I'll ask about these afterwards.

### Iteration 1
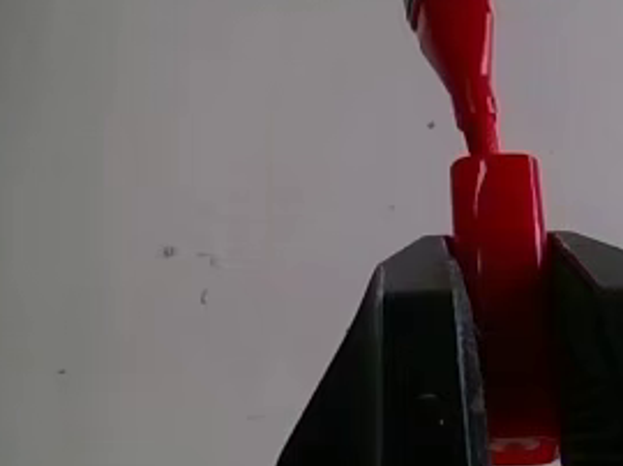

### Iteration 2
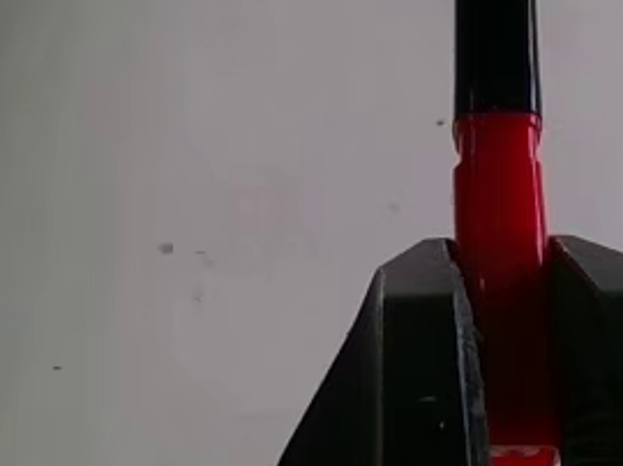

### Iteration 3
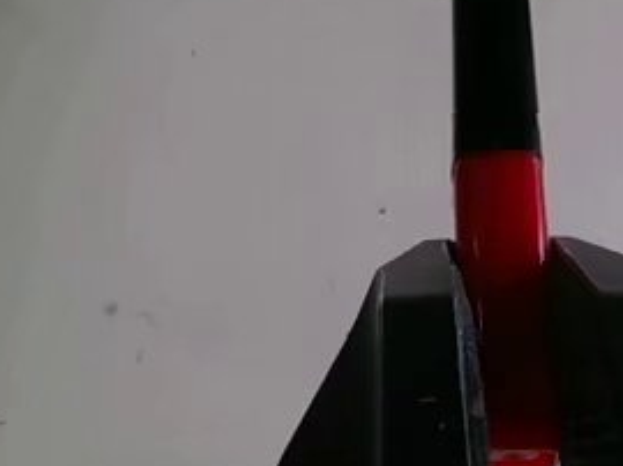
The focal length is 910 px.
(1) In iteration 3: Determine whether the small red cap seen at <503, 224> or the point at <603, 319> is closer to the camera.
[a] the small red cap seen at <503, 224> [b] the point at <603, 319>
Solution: b
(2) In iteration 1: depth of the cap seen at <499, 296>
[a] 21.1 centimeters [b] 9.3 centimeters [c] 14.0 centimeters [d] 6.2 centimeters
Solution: b
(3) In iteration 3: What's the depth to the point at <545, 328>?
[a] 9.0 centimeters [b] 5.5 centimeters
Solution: a
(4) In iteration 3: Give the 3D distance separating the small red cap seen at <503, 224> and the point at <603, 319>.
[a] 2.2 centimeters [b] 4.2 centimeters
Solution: a
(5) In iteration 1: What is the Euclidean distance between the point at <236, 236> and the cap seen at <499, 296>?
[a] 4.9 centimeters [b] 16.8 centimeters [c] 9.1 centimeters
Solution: c
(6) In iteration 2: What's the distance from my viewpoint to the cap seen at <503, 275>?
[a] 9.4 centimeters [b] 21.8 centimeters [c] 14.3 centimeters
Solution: a
